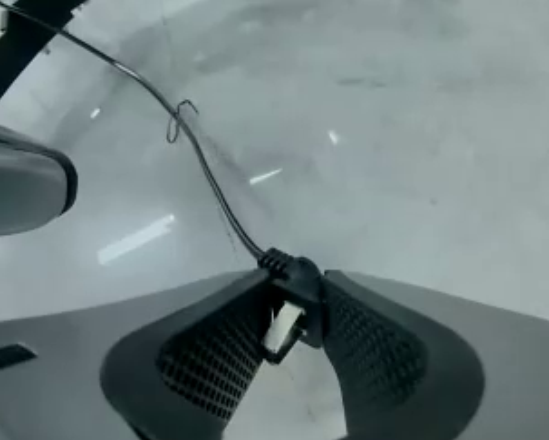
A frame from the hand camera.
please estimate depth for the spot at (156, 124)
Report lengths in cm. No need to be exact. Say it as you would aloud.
Twenty-four centimetres
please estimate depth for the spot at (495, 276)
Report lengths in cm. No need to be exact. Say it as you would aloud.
Fourteen centimetres
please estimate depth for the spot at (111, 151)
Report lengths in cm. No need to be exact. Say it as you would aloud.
Twenty-five centimetres
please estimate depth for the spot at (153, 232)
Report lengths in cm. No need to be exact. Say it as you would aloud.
Twenty-one centimetres
